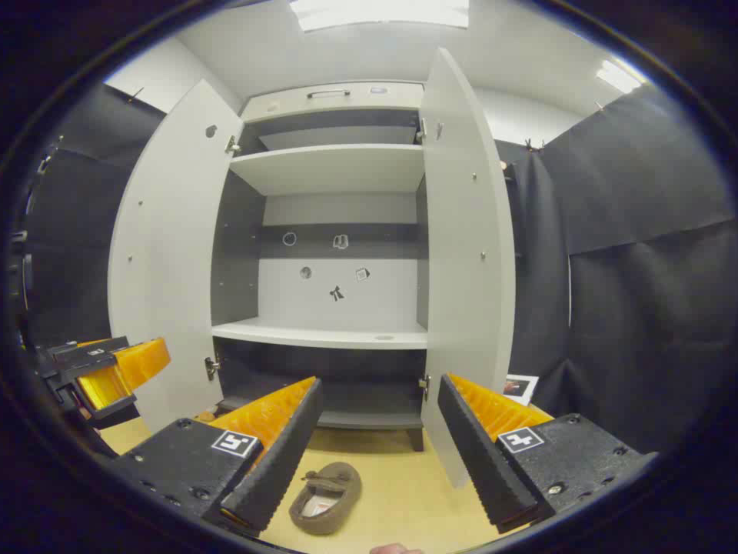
Work out which of point (585, 275) and point (337, 115) is closer to the camera. point (337, 115)
Please report the distance between the lens and point (394, 231). Roughly is fine. 0.70 m
Guess how far point (441, 174) is from the lens. Roughly is fine. 0.33 m
farther from camera: point (351, 163) or point (493, 442)? point (351, 163)
I need to know if point (227, 341) is closer than 1 m to the camera. yep
